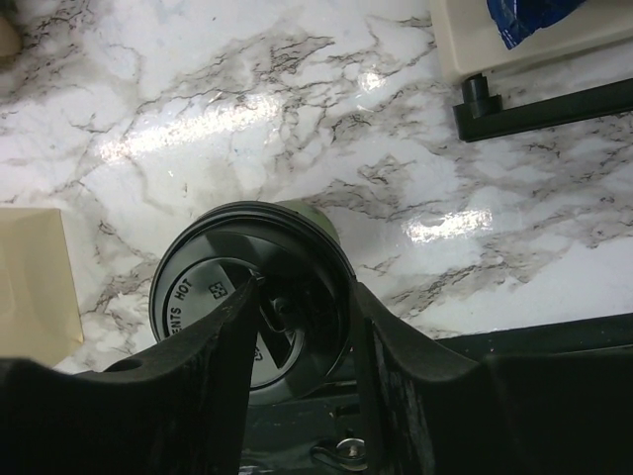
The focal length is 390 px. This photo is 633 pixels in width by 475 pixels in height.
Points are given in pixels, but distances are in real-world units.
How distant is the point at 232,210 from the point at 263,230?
0.016 m

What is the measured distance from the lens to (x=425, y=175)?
0.249 m

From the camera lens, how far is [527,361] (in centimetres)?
3.4

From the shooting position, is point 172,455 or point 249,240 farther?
point 249,240

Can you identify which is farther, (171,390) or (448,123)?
(448,123)

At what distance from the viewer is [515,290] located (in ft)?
0.859

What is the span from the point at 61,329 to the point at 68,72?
0.183 meters

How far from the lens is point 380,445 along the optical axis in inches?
3.03

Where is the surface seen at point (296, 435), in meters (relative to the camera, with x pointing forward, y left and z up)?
(0.311, 0.018, -0.158)

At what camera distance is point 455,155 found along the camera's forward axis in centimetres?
24.4

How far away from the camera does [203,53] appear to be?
0.244 meters

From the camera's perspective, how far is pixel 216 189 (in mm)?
266

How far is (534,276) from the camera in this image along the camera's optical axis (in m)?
0.258

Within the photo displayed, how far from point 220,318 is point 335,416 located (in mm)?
230

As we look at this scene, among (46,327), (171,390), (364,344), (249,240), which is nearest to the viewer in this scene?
(171,390)

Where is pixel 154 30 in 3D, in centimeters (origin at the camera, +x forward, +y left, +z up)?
(24.3, 10.4, 13.3)

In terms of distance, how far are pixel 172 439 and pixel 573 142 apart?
0.867ft

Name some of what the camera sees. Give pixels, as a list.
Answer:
- black lid (213, 298)
